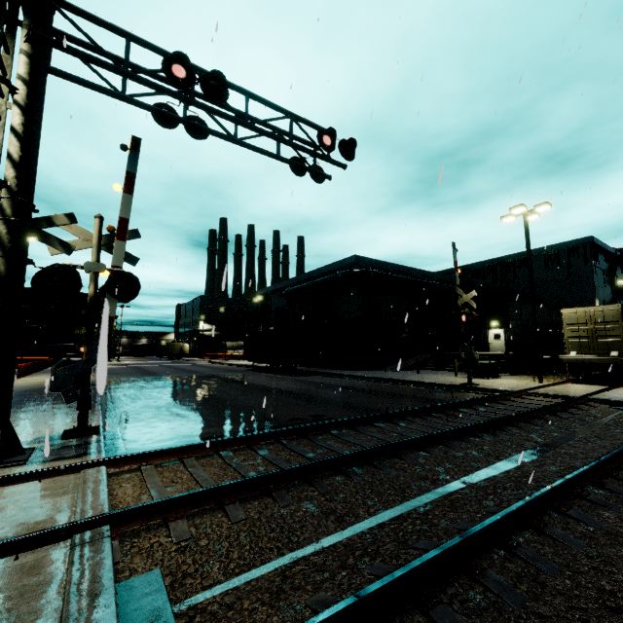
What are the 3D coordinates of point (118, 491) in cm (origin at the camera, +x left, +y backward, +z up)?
(282, -455, -262)

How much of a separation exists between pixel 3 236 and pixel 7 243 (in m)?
0.15

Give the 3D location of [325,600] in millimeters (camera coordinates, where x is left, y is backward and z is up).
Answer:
(-112, -2473, -2291)

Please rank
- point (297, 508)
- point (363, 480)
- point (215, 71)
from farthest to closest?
point (215, 71)
point (363, 480)
point (297, 508)

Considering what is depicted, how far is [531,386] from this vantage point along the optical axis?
1538cm

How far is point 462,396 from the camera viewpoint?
14102 millimetres

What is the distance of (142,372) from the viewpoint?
30.6m

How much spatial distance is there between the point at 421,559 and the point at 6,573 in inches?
139

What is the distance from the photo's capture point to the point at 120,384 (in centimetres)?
2005

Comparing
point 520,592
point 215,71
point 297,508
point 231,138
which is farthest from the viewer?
point 231,138

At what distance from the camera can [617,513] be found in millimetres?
3871

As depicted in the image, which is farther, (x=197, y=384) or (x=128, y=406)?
(x=197, y=384)

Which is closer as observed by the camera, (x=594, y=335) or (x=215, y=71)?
(x=215, y=71)

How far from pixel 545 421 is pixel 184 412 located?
36.8ft

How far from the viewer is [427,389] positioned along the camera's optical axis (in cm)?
1650

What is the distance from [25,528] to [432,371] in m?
27.3

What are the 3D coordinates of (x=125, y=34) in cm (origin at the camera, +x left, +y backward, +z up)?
(403, -673, 598)

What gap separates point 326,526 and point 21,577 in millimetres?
2883

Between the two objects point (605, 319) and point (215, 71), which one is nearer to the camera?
point (215, 71)

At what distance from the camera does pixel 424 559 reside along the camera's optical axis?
2643 mm

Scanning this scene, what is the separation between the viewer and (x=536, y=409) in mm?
9273

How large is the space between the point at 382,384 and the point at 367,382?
138cm

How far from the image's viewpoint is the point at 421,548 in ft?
10.3
